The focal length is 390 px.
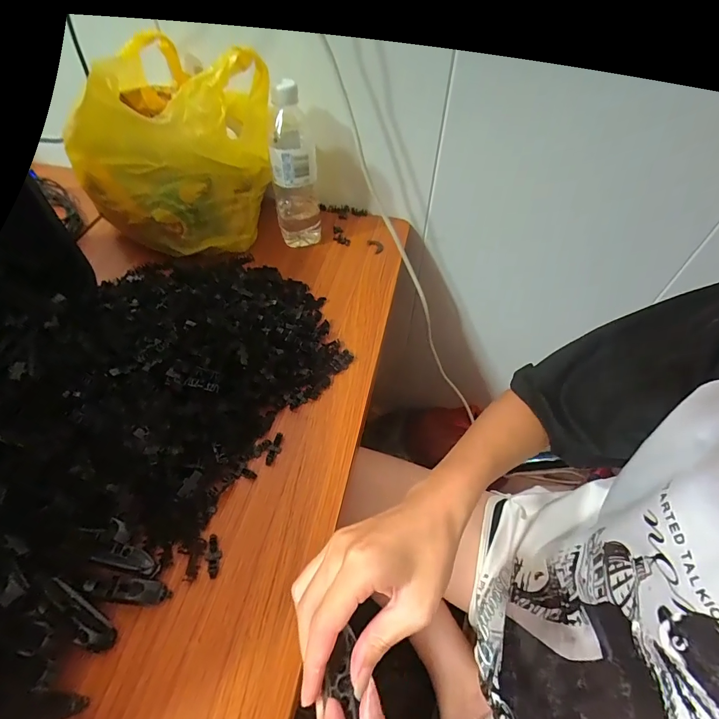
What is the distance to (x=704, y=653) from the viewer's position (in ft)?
0.739

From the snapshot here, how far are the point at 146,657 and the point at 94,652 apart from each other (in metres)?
0.039

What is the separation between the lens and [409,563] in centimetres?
22.4

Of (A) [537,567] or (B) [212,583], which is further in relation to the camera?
(A) [537,567]

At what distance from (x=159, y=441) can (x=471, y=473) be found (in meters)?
0.285

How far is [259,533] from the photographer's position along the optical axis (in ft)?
1.204

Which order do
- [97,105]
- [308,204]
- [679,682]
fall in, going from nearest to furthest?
1. [679,682]
2. [97,105]
3. [308,204]

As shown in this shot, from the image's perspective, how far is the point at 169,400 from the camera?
1.292 ft

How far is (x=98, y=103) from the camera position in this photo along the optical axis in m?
0.433

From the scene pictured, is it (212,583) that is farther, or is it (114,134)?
(114,134)

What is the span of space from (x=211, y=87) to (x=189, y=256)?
226 millimetres

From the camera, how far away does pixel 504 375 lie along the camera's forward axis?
817 millimetres

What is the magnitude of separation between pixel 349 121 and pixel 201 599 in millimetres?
588

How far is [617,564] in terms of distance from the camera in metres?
0.294

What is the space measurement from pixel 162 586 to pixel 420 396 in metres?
0.753

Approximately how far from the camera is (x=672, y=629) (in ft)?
0.798

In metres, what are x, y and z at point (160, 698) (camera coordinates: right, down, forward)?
(-0.149, 0.253, 0.294)

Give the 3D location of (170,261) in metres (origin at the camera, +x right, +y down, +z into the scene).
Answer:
(-0.284, -0.147, 0.591)

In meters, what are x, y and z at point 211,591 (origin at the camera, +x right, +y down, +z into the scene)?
(-0.127, 0.199, 0.338)

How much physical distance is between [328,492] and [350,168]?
50.3cm

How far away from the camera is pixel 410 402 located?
1.027 metres

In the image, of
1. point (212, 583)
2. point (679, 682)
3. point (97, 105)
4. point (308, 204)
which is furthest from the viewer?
point (308, 204)

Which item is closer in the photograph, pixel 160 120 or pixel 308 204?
pixel 160 120
